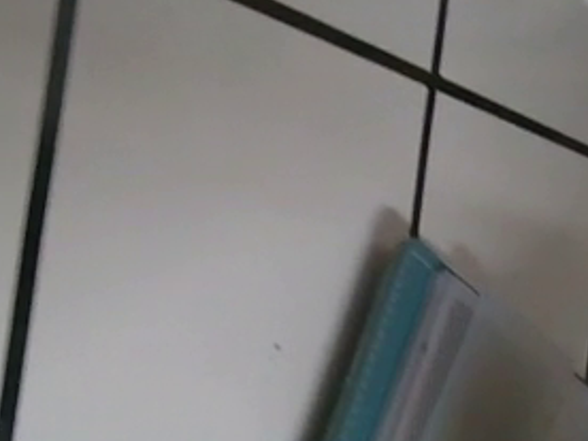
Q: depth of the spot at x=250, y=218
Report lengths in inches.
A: 6.7 inches
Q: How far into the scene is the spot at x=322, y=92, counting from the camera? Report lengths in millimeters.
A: 184 millimeters
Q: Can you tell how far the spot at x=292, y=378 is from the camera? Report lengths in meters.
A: 0.180 meters
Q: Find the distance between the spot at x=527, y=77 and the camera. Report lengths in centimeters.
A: 24.1 centimeters
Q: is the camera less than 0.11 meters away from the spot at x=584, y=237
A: no
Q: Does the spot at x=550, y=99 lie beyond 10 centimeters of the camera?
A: yes
